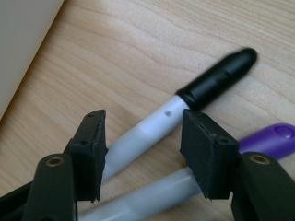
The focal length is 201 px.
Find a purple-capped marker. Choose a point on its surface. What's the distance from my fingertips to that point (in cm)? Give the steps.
Where the fingertips would meet: at (142, 122), depth ≈ 11.2 cm
Purple-capped marker: at (275, 138), depth ≈ 9.8 cm
Forward = object depth − fingertip depth = 9.8 − 11.2 = -1.4 cm
Right of the fingertips ≈ 6.4 cm
Down from the fingertips ≈ 0.7 cm
Straight-line distance = √(forward² + right² + down²) = √((-1.4)² + 6.4² + 0.7²) = 6.6 cm
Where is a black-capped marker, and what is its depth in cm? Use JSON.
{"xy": [218, 79], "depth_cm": 11.0}
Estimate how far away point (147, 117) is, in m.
0.12
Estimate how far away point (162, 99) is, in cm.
12.2
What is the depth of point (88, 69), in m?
0.13
